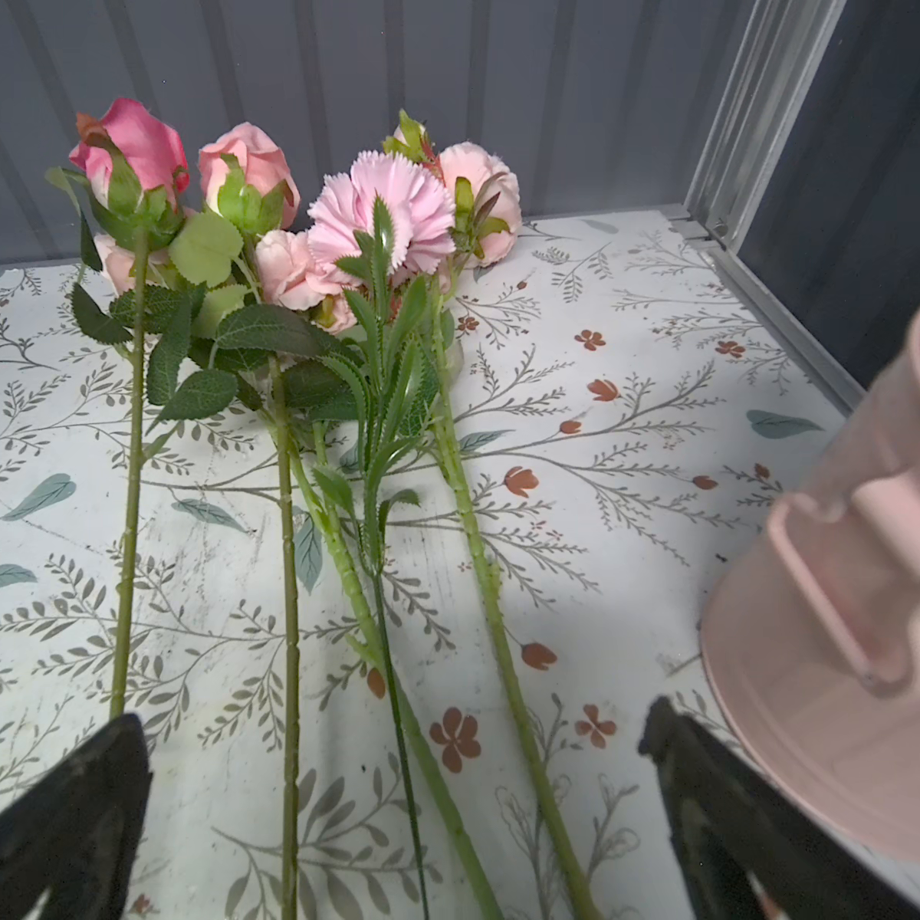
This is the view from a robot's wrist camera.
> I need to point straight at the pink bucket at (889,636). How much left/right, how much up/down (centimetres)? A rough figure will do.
right: 10, up: 1
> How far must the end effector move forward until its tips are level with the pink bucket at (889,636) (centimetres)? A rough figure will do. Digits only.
2
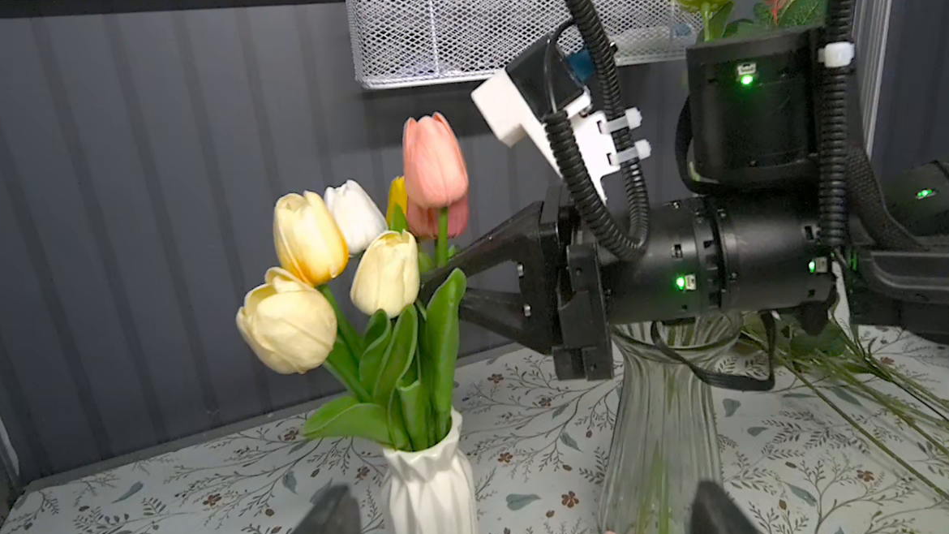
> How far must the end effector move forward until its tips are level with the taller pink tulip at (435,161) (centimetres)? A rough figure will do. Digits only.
21
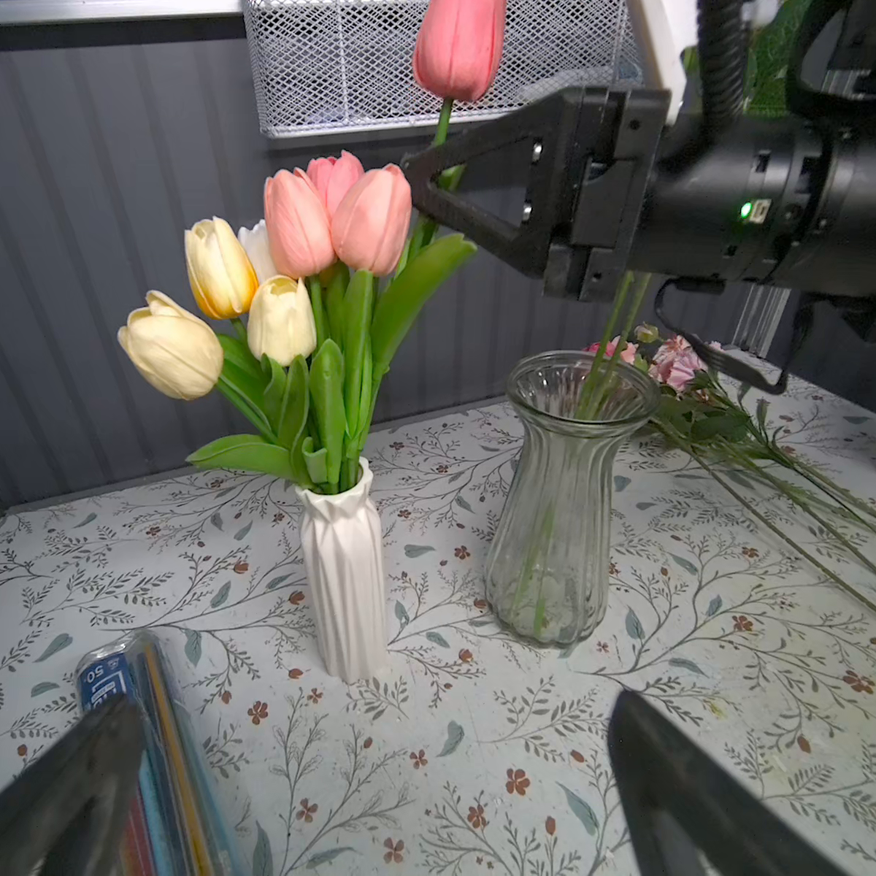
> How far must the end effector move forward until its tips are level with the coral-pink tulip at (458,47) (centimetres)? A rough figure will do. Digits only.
18
